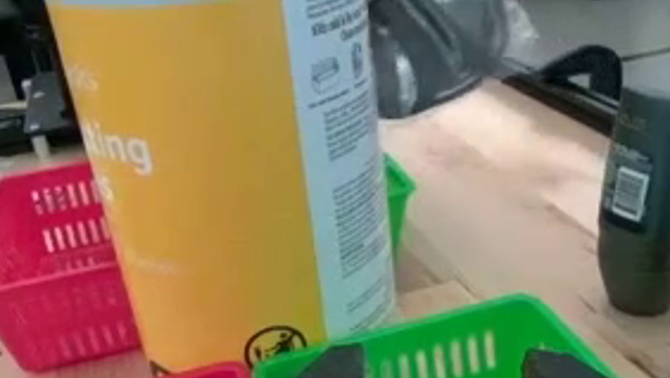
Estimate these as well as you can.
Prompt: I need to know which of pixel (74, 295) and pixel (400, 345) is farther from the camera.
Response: Pixel (74, 295)

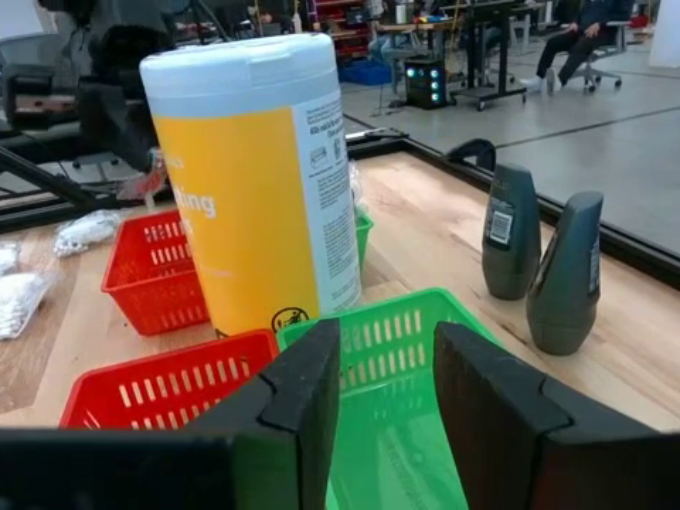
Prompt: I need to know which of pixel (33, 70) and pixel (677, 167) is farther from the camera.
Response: Pixel (677, 167)

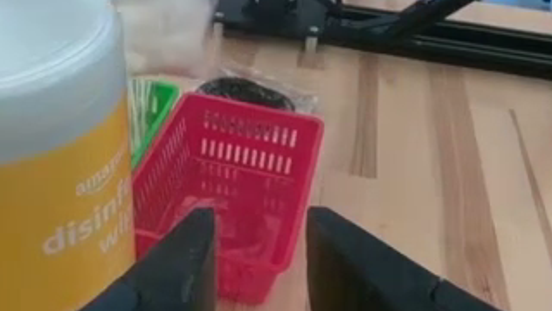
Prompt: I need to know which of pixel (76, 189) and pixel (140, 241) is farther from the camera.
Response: Pixel (140, 241)

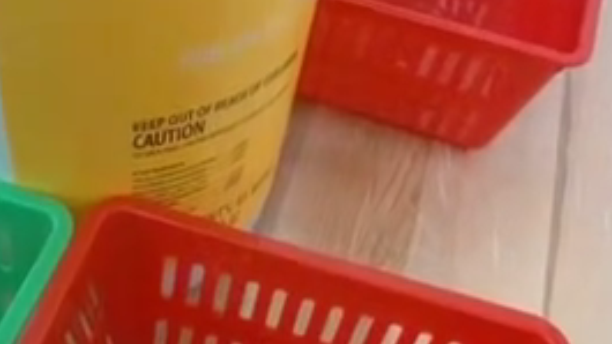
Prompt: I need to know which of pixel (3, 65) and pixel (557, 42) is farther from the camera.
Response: Pixel (557, 42)

